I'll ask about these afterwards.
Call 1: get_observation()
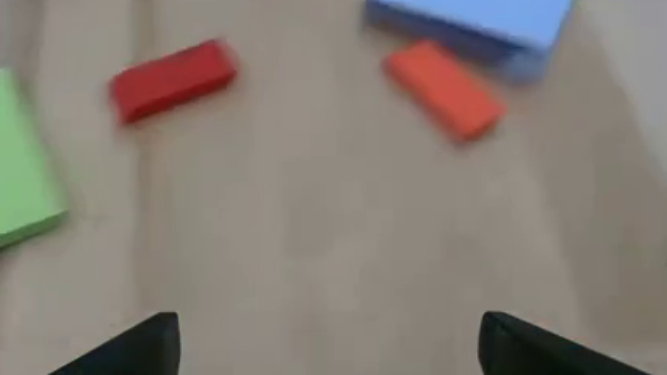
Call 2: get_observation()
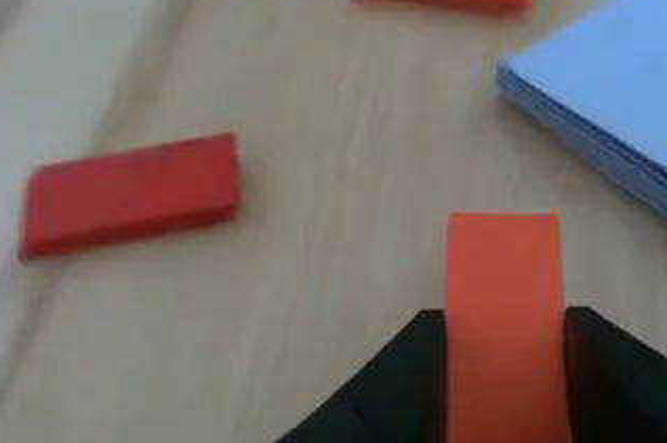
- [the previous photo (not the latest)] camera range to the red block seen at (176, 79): 20.1cm
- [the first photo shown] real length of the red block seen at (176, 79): 4.9cm
